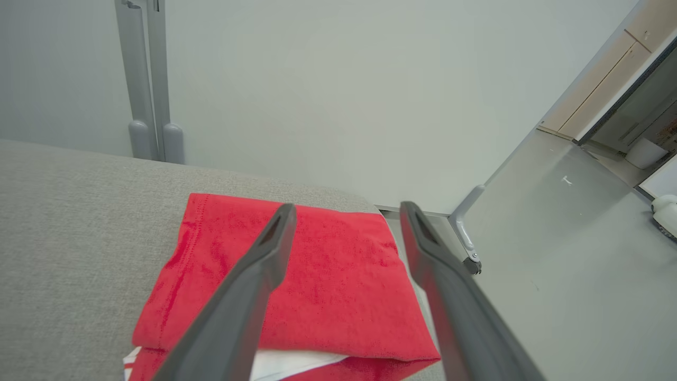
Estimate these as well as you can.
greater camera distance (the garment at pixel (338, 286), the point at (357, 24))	The point at (357, 24).
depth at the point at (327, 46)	0.535 metres.
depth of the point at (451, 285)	0.069 metres.
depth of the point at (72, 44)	0.445 metres.
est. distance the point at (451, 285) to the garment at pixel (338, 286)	0.138 metres.
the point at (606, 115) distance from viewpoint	2.624 metres.
